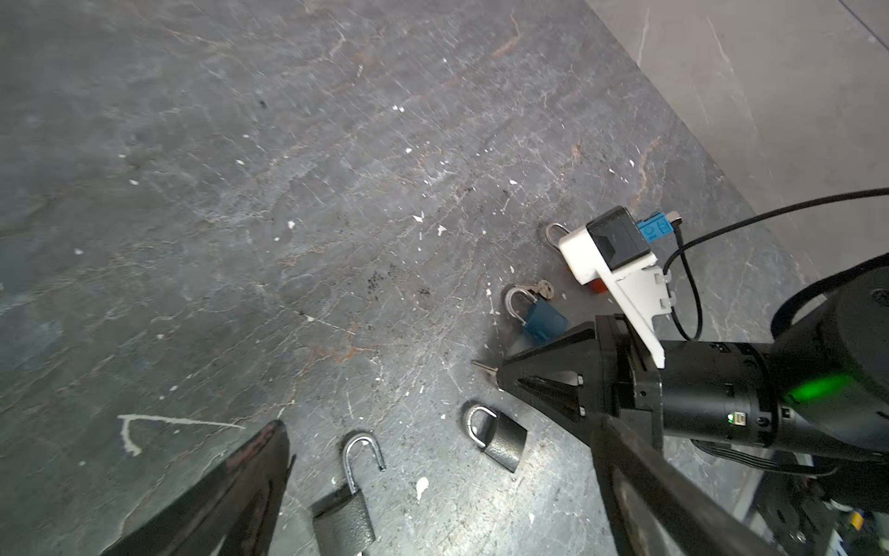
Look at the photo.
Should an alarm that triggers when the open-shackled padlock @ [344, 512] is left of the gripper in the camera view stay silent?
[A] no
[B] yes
A

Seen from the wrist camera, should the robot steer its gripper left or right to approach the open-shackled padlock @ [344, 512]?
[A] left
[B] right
A

